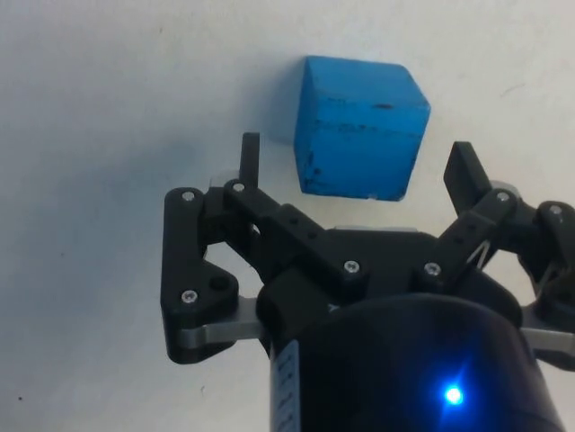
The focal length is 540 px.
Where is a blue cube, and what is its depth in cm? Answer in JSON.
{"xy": [360, 127], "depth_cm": 23.7}
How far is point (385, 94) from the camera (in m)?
0.240
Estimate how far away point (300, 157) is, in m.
0.266
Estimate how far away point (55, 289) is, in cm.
34.7
